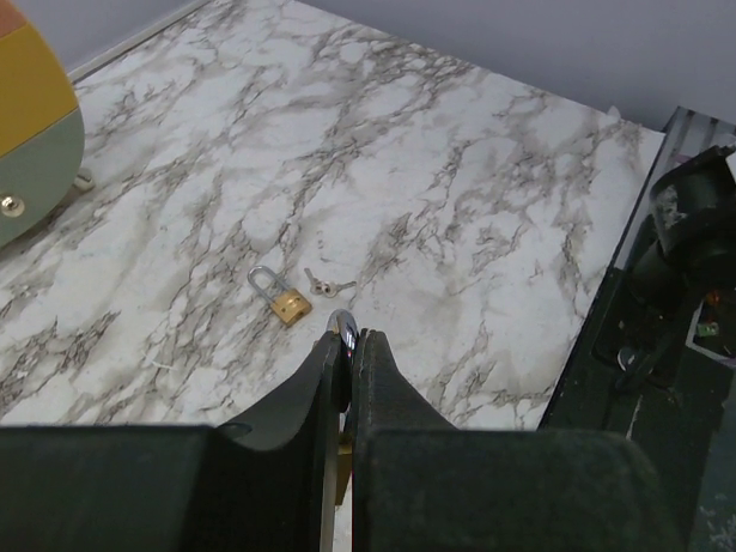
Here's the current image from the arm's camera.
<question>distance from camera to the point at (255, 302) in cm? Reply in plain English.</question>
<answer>The camera is 45.0 centimetres from the point at (255, 302).</answer>
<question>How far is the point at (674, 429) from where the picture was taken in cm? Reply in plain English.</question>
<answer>Around 37.9 centimetres.</answer>
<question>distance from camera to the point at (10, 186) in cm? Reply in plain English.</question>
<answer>43.8 centimetres.</answer>
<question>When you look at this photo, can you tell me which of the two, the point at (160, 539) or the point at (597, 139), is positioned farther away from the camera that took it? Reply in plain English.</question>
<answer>The more distant is the point at (597, 139).</answer>
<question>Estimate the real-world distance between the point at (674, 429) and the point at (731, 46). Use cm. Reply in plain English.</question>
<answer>Approximately 44.7 centimetres.</answer>
